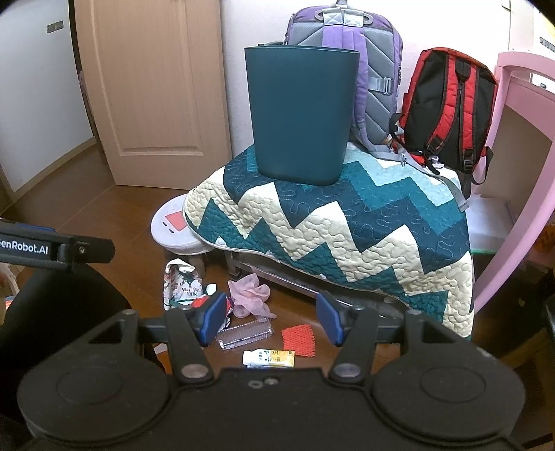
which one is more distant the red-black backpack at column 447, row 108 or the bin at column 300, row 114 red-black backpack
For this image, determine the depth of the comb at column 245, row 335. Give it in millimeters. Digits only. 681
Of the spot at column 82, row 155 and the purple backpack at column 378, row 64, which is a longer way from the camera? spot at column 82, row 155
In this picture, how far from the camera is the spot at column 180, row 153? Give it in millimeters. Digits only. 1084
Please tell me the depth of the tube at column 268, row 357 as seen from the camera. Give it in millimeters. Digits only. 600
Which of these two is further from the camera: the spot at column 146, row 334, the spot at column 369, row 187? spot at column 369, row 187
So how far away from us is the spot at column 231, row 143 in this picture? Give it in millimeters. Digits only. 1115
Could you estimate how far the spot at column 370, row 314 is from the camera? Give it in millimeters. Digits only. 88
